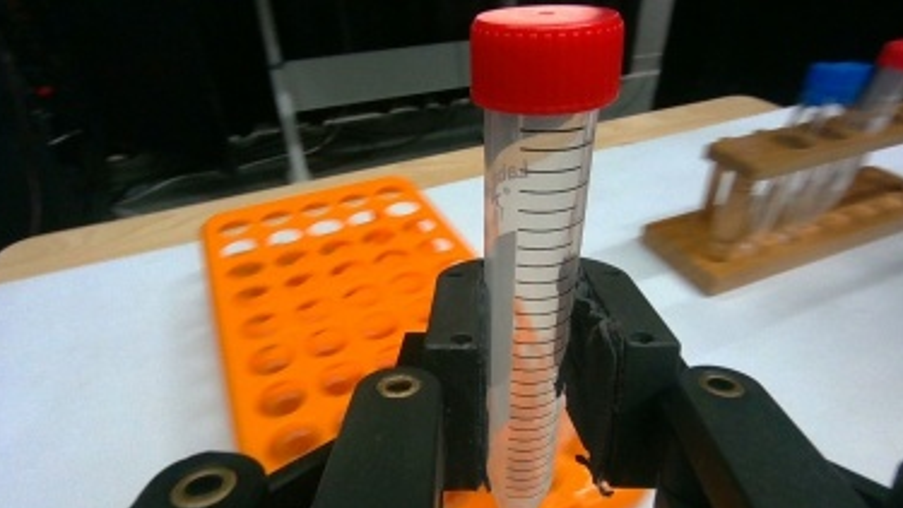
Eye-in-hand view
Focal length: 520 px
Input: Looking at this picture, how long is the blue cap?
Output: Approximately 0.032m
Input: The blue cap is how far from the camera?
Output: Approximately 0.269m
